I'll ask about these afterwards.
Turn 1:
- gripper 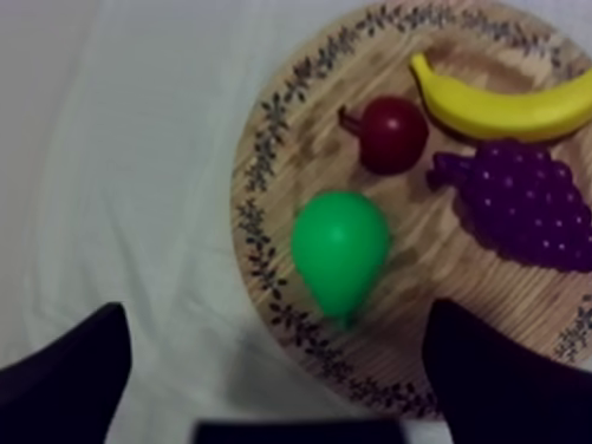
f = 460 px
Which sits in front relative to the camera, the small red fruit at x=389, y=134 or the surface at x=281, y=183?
The small red fruit at x=389, y=134, by the look of it.
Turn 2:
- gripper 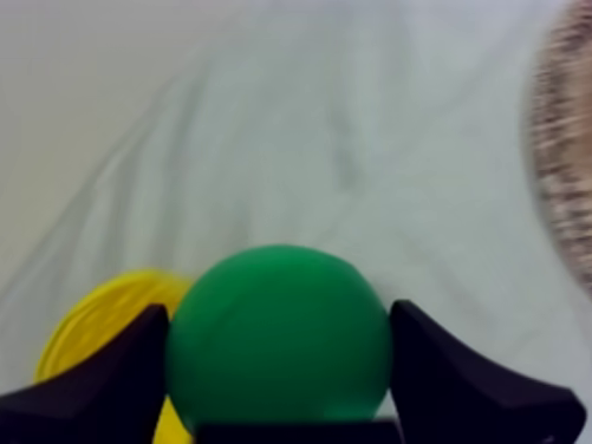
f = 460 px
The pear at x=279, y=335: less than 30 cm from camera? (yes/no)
Yes
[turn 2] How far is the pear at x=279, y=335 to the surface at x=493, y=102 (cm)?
Approximately 31.4 cm.
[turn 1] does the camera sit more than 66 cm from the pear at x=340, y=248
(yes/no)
No
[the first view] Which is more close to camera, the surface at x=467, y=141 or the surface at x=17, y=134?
Looks like the surface at x=467, y=141.
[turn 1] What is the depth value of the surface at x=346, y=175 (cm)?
About 35.1 cm.
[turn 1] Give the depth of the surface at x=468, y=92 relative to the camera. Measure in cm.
It's 29.3 cm away.
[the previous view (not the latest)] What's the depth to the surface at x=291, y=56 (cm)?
Roughly 36.0 cm from the viewpoint.
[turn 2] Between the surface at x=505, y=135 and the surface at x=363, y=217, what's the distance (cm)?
Close to 13.6 cm.
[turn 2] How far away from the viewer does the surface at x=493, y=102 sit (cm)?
Roughly 34.3 cm from the viewpoint.
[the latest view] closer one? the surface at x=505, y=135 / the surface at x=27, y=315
The surface at x=505, y=135.
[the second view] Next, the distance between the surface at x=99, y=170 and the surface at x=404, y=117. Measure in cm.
Best guess: 31.5 cm.
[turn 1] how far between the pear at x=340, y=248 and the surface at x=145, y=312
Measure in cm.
The distance is about 21.5 cm.
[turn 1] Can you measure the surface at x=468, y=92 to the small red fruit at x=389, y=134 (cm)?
Approximately 6.6 cm.
